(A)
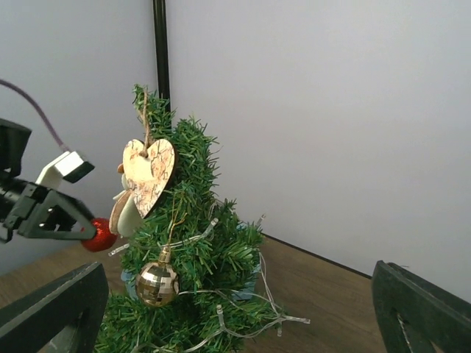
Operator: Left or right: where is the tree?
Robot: left
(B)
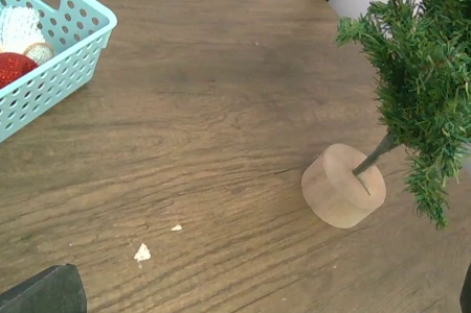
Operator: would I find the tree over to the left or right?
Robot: right
